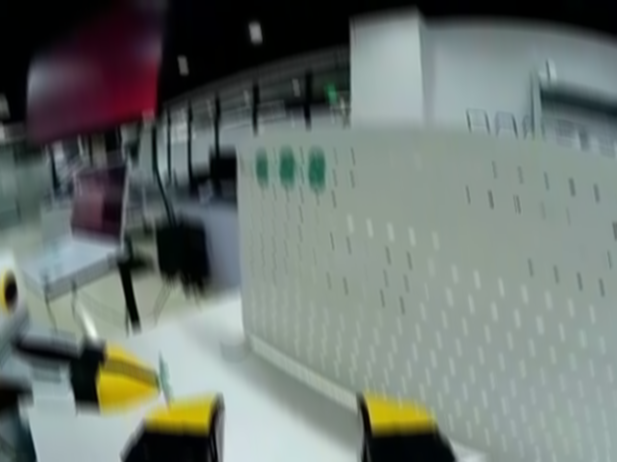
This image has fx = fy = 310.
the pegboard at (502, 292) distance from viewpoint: 24.3 centimetres
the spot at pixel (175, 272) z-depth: 260.8 centimetres
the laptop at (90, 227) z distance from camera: 72.0 centimetres
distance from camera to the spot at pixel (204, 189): 281.6 centimetres
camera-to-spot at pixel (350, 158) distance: 33.6 centimetres
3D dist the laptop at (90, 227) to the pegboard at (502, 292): 94.4 centimetres
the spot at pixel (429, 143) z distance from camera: 27.3 centimetres
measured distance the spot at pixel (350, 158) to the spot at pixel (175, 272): 264.1 centimetres
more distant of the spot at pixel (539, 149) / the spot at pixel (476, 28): the spot at pixel (476, 28)
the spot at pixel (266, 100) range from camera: 440.5 centimetres
